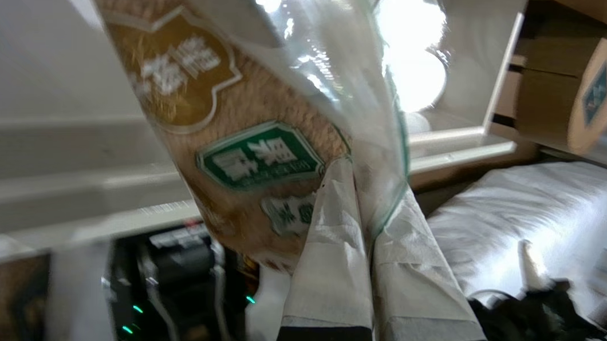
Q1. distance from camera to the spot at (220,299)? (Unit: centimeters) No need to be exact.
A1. It's roughly 89 centimeters from the lens.

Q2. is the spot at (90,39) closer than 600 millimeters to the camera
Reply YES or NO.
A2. YES.

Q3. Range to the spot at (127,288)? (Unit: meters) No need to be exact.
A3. Maybe 0.78 meters.

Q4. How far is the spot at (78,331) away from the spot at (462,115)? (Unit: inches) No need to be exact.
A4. approx 33 inches

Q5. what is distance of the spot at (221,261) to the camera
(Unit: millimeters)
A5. About 899 millimeters.

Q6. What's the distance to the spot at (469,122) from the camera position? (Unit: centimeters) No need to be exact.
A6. 72 centimeters.

